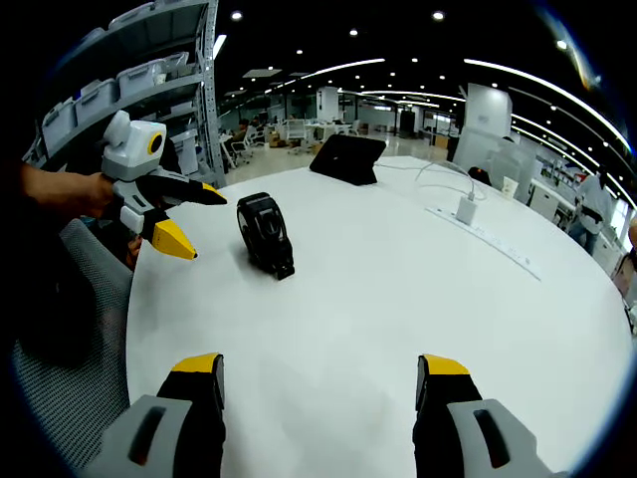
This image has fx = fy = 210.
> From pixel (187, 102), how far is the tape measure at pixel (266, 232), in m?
I'd say 1.492 m.
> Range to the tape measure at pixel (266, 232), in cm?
Around 23.7 cm.
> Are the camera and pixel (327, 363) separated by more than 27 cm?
no
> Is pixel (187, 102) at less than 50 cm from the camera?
no
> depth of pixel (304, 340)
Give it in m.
Approximately 0.186 m.
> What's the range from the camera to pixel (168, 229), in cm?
Its depth is about 14.1 cm.
